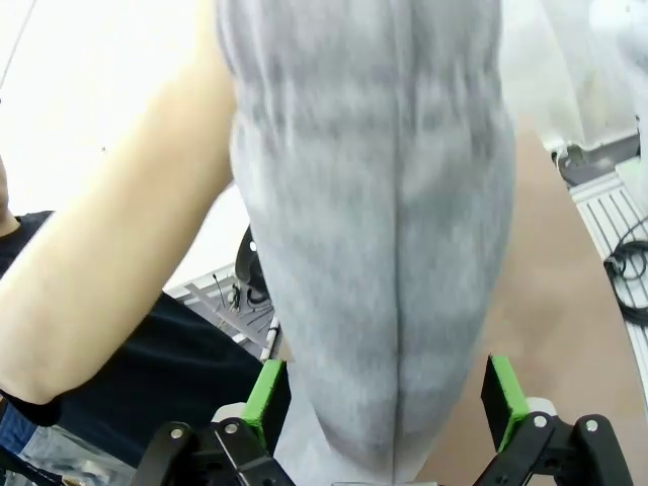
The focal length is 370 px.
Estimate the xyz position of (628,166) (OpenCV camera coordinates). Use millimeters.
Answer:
(672, -179, 589)

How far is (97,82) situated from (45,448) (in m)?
1.89

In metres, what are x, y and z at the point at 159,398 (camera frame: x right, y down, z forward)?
(-0.249, 0.229, 0.489)

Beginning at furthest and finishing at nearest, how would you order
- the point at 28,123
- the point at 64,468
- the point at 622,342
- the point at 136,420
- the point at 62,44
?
the point at 28,123 → the point at 62,44 → the point at 64,468 → the point at 136,420 → the point at 622,342

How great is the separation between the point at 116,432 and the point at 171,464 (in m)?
0.50

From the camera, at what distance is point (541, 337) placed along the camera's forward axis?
405mm

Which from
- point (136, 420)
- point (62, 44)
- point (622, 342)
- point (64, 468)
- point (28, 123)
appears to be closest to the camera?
point (622, 342)

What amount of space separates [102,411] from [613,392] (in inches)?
26.14

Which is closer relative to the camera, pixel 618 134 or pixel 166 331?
pixel 166 331

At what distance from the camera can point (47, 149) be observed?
1.97 meters

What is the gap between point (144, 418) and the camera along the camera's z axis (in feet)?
1.53

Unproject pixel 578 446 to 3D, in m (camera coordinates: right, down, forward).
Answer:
(0.071, 0.055, 0.073)

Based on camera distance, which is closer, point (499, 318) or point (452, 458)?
point (452, 458)

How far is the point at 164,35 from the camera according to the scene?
1.45 meters

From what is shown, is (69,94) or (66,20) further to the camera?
(69,94)

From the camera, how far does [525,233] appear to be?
52.7cm

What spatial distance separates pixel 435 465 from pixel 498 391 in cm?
35.7

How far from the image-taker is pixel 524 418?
0.09 m

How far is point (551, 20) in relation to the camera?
1.13 m

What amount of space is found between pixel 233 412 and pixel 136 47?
1.97m

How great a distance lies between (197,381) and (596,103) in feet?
6.37

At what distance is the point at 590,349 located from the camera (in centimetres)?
34.8

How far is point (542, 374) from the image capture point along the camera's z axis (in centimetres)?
37.3
